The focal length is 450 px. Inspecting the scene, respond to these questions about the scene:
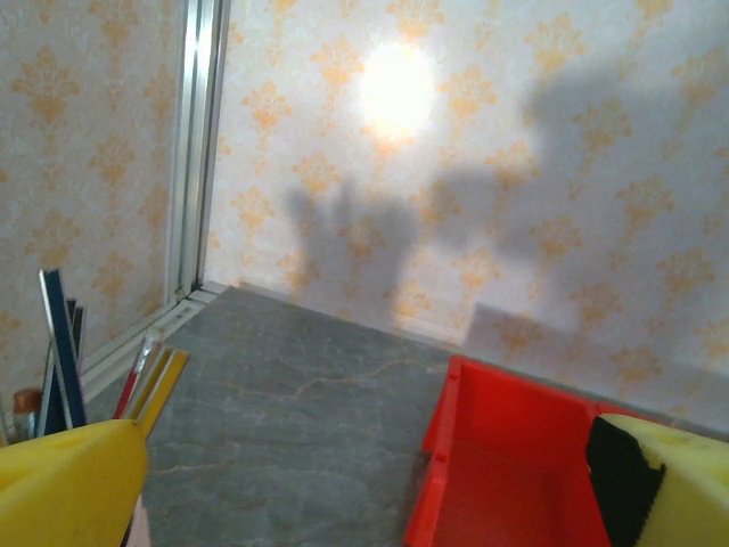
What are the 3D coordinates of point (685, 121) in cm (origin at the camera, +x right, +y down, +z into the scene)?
(32.2, -15.1, 43.8)

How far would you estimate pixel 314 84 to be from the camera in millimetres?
496

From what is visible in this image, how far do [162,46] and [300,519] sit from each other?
0.444m

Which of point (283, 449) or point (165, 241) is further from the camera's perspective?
point (165, 241)

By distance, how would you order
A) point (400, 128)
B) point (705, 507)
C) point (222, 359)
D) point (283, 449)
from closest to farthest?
point (705, 507)
point (283, 449)
point (222, 359)
point (400, 128)

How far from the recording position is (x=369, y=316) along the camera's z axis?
0.581 meters

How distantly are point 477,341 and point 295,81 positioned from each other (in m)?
0.378

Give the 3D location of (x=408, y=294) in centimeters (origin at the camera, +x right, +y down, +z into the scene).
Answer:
(6.2, 2.5, 56.1)

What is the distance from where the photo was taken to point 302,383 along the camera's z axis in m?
0.428

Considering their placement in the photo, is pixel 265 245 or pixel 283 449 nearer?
pixel 283 449

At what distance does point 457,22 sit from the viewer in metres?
0.448

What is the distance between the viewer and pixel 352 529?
0.299 metres

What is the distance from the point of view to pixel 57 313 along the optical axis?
16.4 centimetres

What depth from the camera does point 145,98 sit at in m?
0.438

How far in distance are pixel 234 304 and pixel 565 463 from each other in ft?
1.243

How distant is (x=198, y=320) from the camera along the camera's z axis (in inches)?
19.17

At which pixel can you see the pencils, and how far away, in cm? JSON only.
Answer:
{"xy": [59, 342], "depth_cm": 16.7}

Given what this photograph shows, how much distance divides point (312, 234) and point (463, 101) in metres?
0.230
